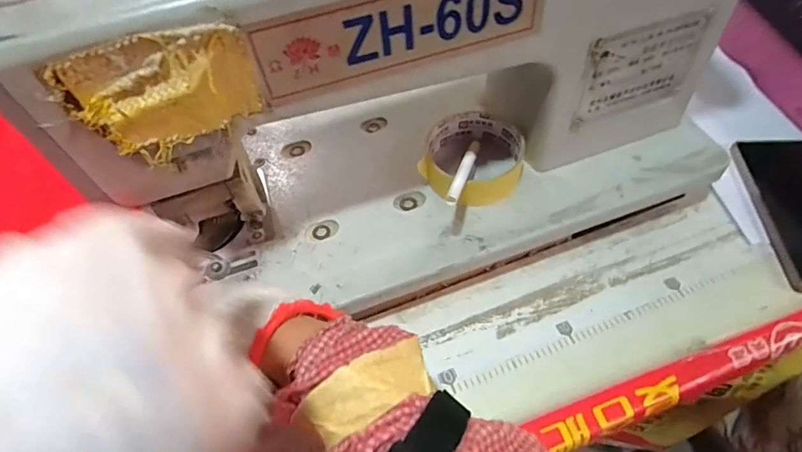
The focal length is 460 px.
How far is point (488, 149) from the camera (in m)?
0.375
